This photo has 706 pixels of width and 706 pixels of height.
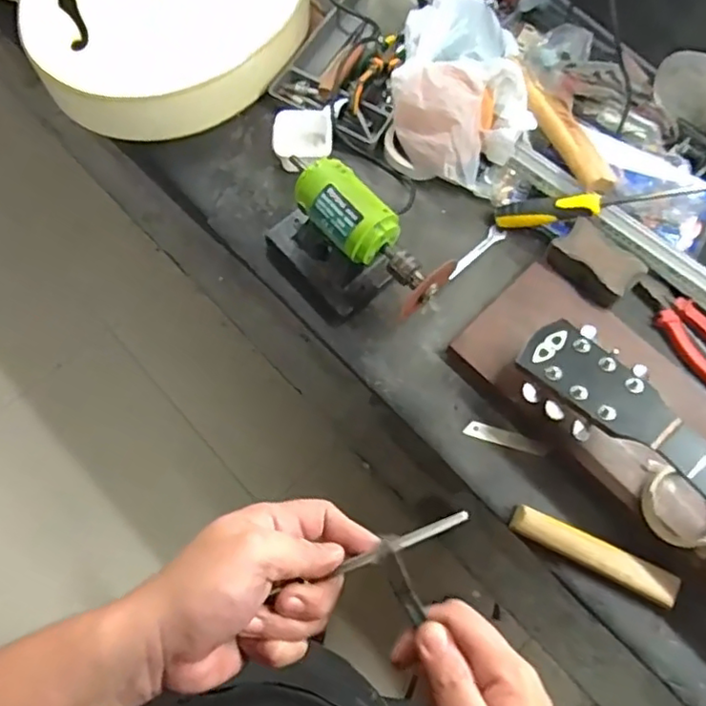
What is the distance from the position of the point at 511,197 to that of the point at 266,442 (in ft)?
3.319

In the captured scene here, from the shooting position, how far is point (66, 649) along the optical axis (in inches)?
13.15

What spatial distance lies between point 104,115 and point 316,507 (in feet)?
2.083

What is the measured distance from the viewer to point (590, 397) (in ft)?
2.109

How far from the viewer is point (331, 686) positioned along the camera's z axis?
0.594 meters

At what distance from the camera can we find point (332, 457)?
1.576m

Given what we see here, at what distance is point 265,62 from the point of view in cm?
83.8

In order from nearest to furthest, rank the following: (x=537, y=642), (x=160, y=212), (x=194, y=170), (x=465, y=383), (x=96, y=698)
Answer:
(x=96, y=698) < (x=465, y=383) < (x=194, y=170) < (x=537, y=642) < (x=160, y=212)

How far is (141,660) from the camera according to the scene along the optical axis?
1.115ft

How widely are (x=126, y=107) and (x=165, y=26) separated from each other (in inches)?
4.83

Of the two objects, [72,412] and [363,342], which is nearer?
[363,342]

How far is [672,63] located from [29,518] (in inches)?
68.21

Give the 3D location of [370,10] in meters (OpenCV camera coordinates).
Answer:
(0.026, -0.504, 0.917)

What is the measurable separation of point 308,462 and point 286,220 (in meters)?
0.910

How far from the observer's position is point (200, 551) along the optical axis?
0.363 m

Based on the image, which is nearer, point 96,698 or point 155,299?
point 96,698

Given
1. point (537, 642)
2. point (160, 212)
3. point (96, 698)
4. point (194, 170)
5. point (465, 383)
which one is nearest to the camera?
point (96, 698)

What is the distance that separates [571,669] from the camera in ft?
4.357

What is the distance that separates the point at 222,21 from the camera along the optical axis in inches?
32.38

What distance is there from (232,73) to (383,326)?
15.43 inches

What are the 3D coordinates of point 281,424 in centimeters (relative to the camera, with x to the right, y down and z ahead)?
(-18.4, 18.4, 161.2)

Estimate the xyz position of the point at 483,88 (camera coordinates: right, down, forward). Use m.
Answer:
(0.155, -0.315, 0.741)

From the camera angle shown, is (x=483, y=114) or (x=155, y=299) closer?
(x=483, y=114)
